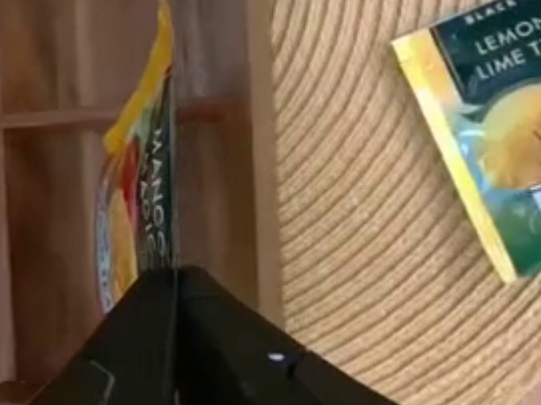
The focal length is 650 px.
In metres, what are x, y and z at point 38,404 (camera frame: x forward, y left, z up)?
(0.061, 0.022, -0.020)

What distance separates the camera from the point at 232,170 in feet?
0.694

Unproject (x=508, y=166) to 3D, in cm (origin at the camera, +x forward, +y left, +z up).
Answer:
(20.1, -6.4, 1.0)

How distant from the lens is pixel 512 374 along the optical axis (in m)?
0.209

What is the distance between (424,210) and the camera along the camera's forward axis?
0.688 feet

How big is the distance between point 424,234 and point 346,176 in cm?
2.8

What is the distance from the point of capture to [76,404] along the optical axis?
61mm

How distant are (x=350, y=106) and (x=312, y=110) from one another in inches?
0.45

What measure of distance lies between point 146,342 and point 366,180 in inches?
5.64

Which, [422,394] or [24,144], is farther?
[422,394]

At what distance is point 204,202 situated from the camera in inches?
8.45

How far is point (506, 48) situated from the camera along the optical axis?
201 mm

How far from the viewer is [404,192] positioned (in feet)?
0.691

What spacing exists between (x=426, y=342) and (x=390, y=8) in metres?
0.101

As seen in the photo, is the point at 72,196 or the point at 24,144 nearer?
the point at 24,144

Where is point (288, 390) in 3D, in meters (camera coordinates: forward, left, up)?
(0.068, -0.001, -0.019)

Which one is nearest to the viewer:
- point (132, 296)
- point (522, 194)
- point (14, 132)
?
point (132, 296)

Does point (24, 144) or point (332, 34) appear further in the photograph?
point (332, 34)

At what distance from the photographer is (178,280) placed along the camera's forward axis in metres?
0.100

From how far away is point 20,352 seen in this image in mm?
177

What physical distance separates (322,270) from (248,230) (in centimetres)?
2.6

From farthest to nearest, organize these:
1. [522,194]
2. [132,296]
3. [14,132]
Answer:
[522,194] → [14,132] → [132,296]

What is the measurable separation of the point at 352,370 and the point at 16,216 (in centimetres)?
11.4
